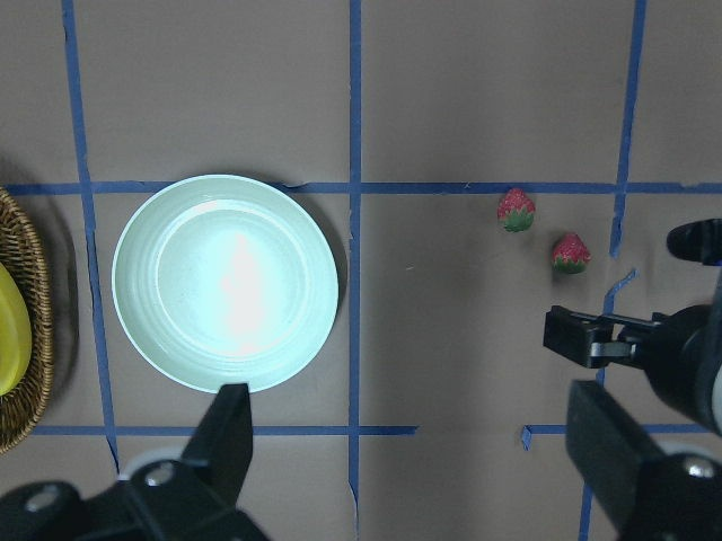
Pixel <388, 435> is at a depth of 20.3 inches.
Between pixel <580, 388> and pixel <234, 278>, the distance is 14.9 inches.
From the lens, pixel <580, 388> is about 5.4 inches away.
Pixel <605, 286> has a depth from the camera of 19.2 inches.
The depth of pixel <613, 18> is 17.2 inches.
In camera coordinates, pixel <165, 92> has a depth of 17.5 inches.
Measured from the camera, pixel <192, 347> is 19.0 inches away.
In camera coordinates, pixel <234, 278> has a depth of 18.6 inches.
